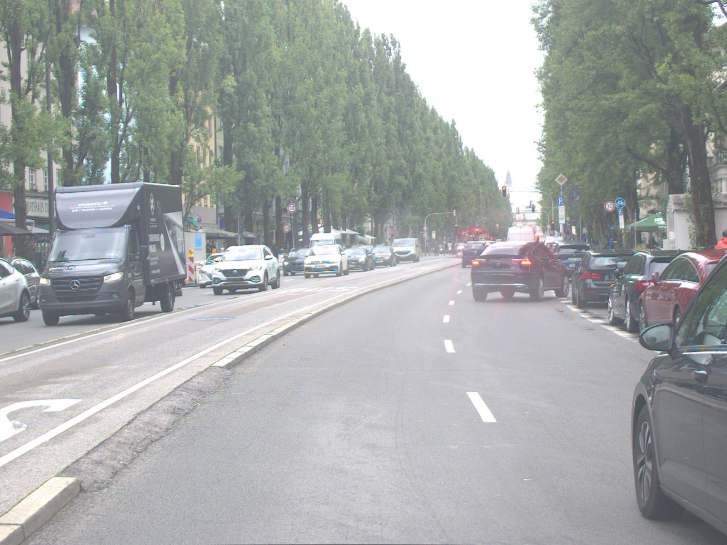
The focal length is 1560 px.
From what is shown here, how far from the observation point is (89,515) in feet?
28.6

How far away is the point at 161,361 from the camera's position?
20.4m

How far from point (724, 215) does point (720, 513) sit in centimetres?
4955

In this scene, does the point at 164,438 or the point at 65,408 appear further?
the point at 65,408

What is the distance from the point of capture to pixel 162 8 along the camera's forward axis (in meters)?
77.8

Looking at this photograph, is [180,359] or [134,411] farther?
[180,359]

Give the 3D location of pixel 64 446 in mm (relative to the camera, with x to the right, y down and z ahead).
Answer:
(-2194, 1265, 11386)

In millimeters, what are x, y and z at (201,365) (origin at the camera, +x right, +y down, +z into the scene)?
(-1981, 1131, 19080)

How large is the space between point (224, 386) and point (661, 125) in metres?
41.3

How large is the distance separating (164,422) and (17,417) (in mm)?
1577

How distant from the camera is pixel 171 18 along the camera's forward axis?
3107 inches

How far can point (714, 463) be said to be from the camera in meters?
7.29

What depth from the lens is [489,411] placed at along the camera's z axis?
14669mm

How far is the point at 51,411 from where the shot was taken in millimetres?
14117

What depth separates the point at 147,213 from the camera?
35946 millimetres

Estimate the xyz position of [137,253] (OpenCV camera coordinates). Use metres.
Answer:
(-5.18, -0.43, 35.60)

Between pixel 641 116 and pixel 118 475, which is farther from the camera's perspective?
pixel 641 116

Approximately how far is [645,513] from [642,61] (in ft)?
156

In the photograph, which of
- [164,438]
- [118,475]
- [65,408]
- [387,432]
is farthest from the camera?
[65,408]

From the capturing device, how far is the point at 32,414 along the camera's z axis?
13964 mm

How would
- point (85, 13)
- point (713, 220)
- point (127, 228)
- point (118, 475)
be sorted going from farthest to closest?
point (85, 13), point (713, 220), point (127, 228), point (118, 475)

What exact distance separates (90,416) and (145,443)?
1.75m

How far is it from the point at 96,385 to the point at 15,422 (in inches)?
138
